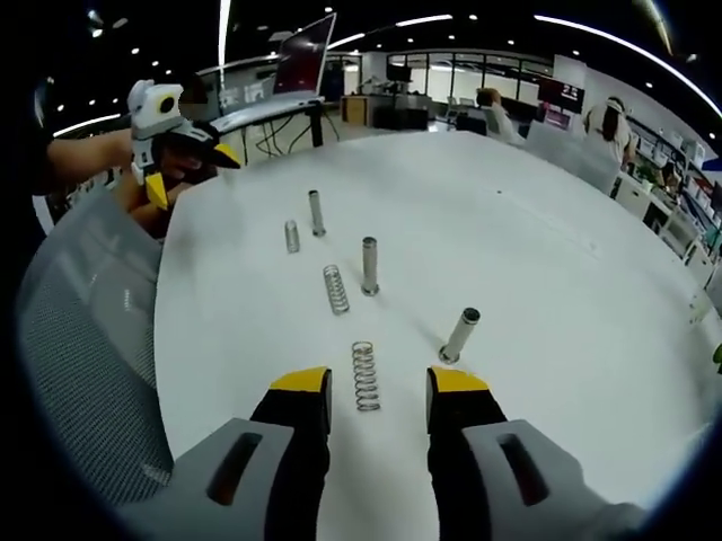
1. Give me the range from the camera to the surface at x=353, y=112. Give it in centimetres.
427.8
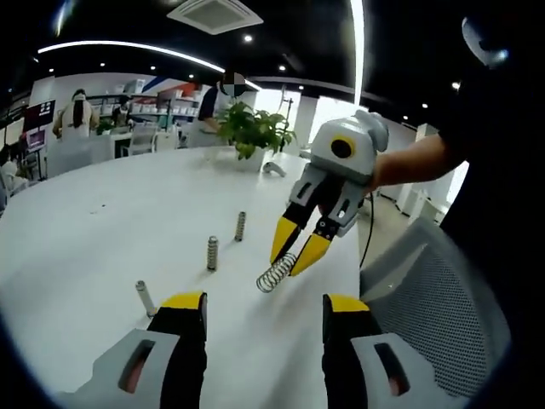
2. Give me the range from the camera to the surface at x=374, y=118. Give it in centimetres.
15.6
